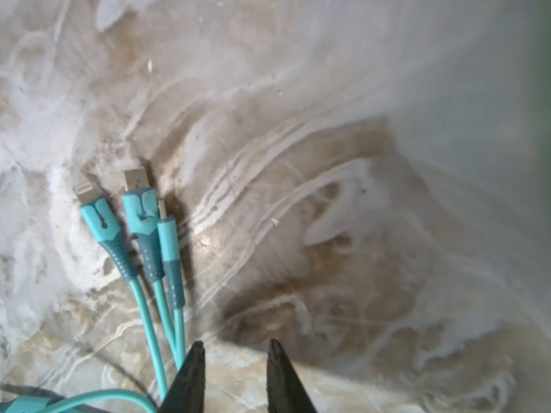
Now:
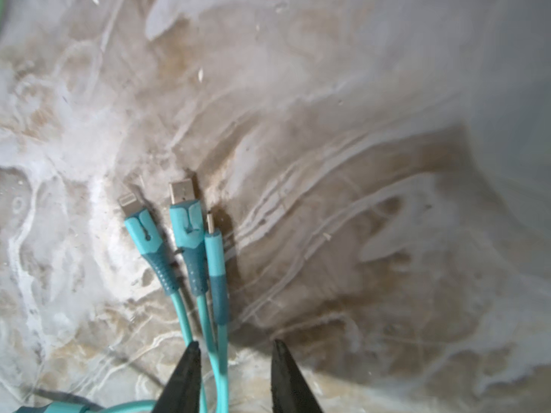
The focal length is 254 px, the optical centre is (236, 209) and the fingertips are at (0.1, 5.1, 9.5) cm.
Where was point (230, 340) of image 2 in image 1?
[188, 326]
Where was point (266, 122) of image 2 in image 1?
[213, 111]
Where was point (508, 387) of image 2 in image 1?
[444, 362]
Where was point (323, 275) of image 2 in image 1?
[272, 259]
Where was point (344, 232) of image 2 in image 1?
[290, 217]
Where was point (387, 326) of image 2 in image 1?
[334, 307]
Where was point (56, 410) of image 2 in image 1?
[22, 404]
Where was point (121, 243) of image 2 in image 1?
[81, 232]
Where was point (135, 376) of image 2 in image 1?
[100, 366]
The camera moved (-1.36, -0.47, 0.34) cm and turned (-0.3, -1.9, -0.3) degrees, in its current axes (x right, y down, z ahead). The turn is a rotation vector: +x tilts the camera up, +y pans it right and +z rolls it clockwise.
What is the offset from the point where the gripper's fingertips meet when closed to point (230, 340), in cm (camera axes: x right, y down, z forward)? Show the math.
Same point in image 1: (188, 326)
Lens distortion: small
Corrected for the turn = (188, 326) rotated by (0.3, 1.9, 0.3) degrees = (196, 324)
Disparity in x = 196 − 230 = -34 px
Pixels from centre = 196 − 236 = -40 px
Depth = (focal length × move right − pixels from centre × move ahead) ÷ disparity = (254 × (-1.36) − (-40) × 0.34) ÷ (-34) = (-345.44 − (-13.6)) ÷ (-34) = -331.84 ÷ (-34) = 9.8 cm
Right of the camera ≈ -0.2 cm
Down from the camera ≈ 4.7 cm
Offset = (right, down, depth) − fingertips = (-0.2, 4.7, 9.8) − (0.1, 5.1, 9.5) = (-0.3, -0.4, 0.3) cm
Is that point where the fingertips would close? yes
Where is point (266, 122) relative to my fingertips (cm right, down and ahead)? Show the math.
Same point in image 1: (213, 111)
Lens distortion: small
Corrected for the turn = (213, 111) rotated by (0.3, 1.9, 0.3) degrees = (222, 110)
Disparity in x = 222 − 266 = -44 px
Pixels from centre = 222 − 236 = -14 px
Depth = (focal length × move right − pixels from centre × move ahead) ÷ disparity = (254 × (-1.36) − (-14) × 0.34) ÷ (-44) = (-345.44 − (-4.76)) ÷ (-44) = -340.68 ÷ (-44) = 7.7 cm
Right of the camera = (x − centre x) × depth ÷ focal length = (266 − 236) × 7.7 ÷ 254 = 0.9 cm
Down from the camera = (y − centre y) × depth ÷ focal length = (122 − 209) × 7.7 ÷ 254 = -2.6 cm
Offset = (right, down, depth) − fingertips = (0.9, -2.6, 7.7) − (0.1, 5.1, 9.5) = (0.8, -7.7, -1.8) cm
Is that point where the fingertips would close? no
